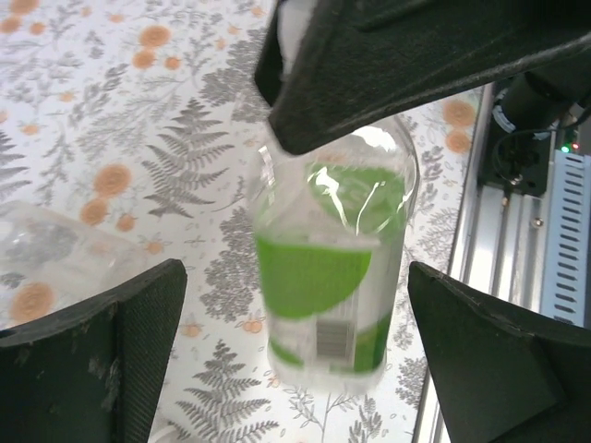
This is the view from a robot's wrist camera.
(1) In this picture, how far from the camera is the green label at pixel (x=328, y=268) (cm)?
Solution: I'd say 12.6 centimeters.
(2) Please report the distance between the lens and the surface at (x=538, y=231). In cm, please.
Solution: Approximately 37.6 centimeters.
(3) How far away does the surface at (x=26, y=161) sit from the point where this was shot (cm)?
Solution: About 41.3 centimeters from the camera.
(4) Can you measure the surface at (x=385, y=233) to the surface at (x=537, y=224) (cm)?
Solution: roughly 34.2 centimeters
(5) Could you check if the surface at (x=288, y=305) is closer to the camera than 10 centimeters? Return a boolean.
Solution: False
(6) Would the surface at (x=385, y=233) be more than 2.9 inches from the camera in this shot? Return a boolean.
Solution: True
